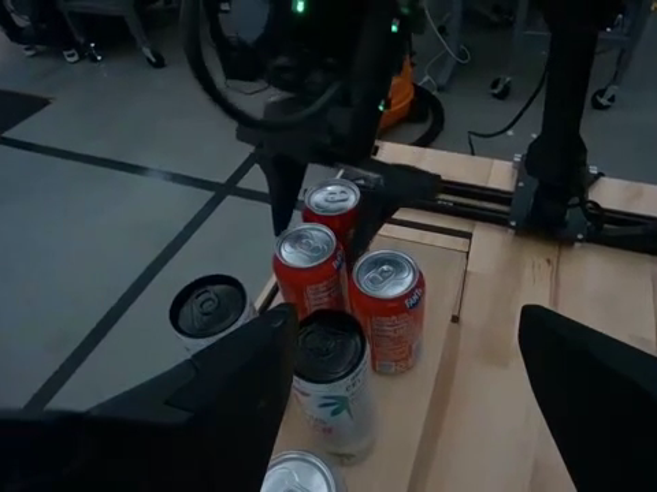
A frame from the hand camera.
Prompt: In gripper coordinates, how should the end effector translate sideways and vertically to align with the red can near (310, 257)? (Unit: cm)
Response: 6 to the left and 7 down

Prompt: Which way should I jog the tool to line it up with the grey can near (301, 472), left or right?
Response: left

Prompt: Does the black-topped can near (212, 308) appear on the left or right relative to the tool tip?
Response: left

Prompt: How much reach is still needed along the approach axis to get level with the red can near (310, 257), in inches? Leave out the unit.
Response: 9

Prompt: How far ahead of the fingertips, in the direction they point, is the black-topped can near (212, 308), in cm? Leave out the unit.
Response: 18

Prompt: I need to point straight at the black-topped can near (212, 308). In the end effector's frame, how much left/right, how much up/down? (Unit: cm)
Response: 12 to the left and 9 down

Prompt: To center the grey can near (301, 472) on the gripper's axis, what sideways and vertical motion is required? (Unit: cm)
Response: 5 to the left and 16 down

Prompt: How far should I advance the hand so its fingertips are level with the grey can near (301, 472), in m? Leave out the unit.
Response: 0.10

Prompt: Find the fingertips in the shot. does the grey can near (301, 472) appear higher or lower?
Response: lower

